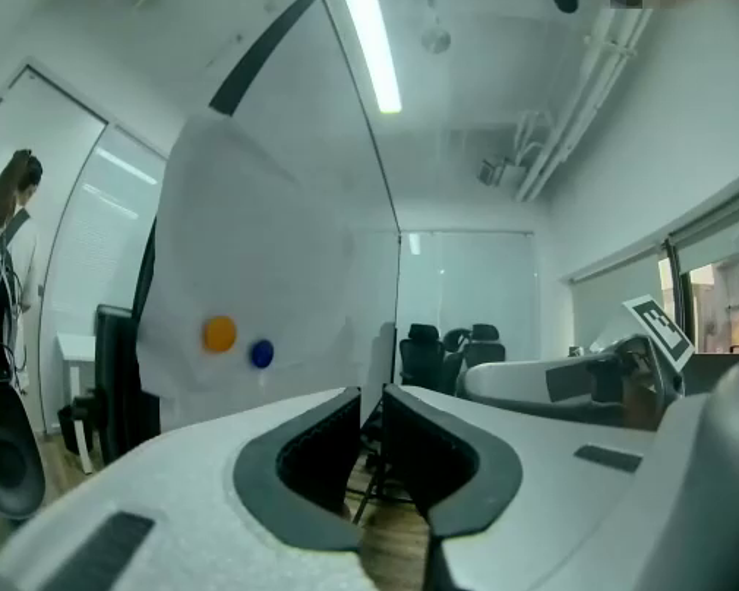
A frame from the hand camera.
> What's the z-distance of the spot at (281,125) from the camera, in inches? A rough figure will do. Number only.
8
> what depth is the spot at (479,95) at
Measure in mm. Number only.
1761
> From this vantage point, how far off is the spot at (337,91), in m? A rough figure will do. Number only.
0.33
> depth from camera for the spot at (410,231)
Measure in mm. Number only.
2763
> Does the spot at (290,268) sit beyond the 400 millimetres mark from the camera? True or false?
false
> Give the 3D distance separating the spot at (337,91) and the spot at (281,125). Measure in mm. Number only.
237
